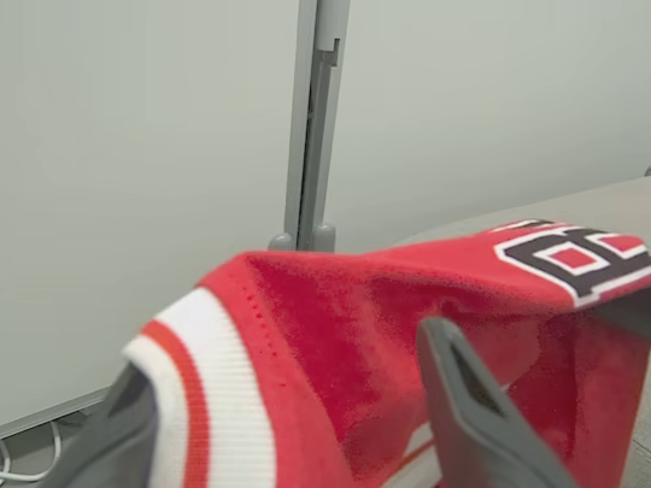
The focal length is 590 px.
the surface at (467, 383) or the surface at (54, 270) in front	The surface at (467, 383).
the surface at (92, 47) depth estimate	58.3 cm.
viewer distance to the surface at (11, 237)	60.2 cm.
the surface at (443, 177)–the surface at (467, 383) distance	94.9 cm.
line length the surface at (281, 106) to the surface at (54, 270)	33.2 cm.
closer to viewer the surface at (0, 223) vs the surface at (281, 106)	The surface at (0, 223).
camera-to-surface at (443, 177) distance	100.6 cm.
